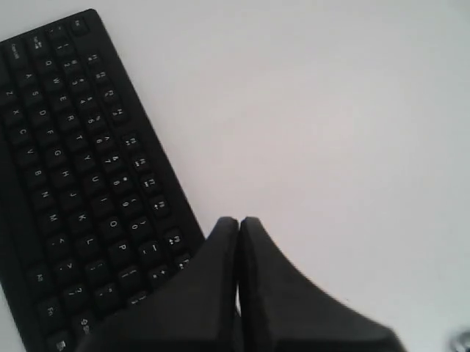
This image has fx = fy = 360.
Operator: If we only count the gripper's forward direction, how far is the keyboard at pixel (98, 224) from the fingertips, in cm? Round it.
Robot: About 13 cm along the axis.
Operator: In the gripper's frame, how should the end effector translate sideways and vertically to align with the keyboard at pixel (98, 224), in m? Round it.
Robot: Move the gripper 0.10 m to the left and 0.06 m down.
